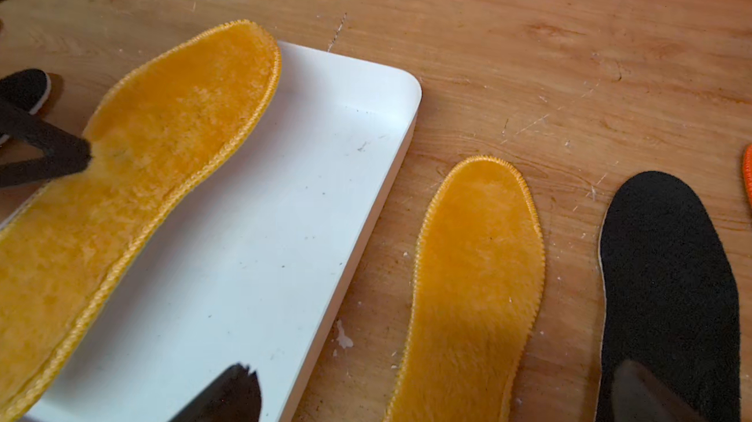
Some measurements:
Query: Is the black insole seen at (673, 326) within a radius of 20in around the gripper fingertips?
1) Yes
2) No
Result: 1
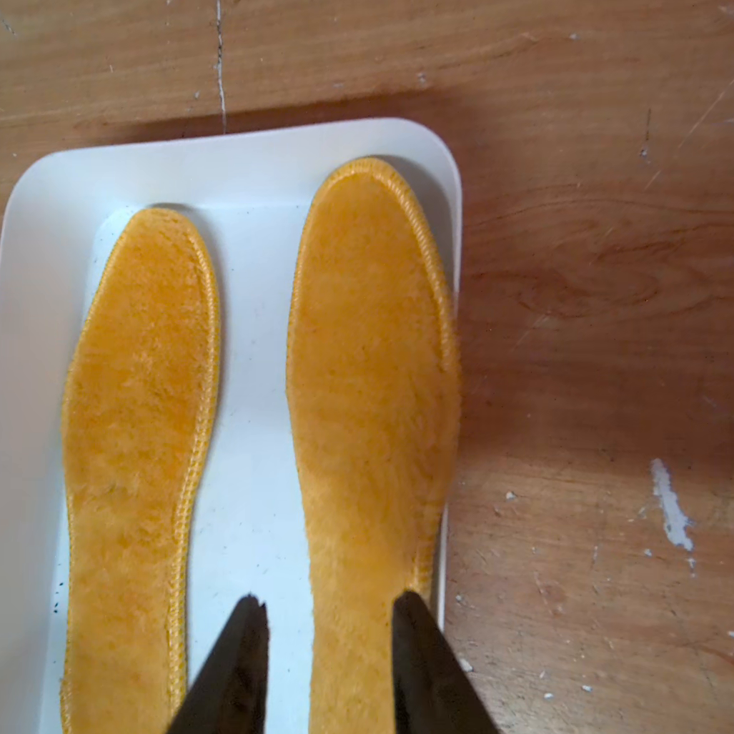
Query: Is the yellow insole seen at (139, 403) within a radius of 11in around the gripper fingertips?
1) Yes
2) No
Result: 1
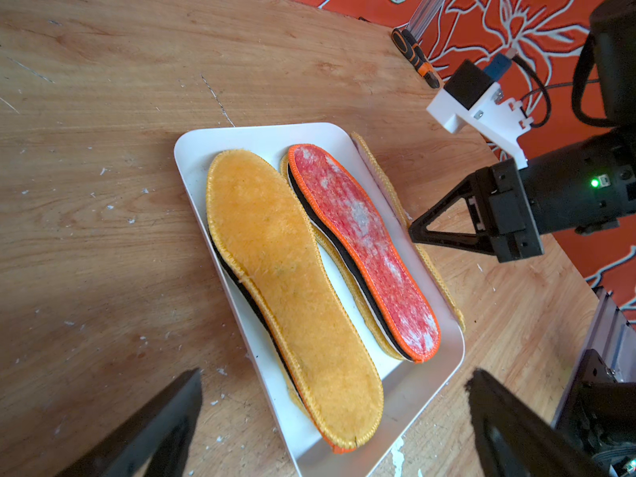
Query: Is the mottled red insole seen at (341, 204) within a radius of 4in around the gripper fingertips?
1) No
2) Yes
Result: 1
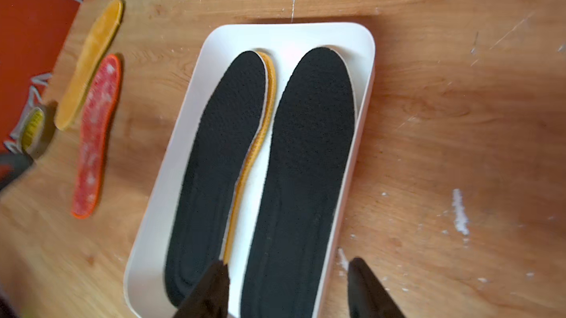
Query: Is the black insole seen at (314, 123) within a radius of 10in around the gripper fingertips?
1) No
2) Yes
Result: 2
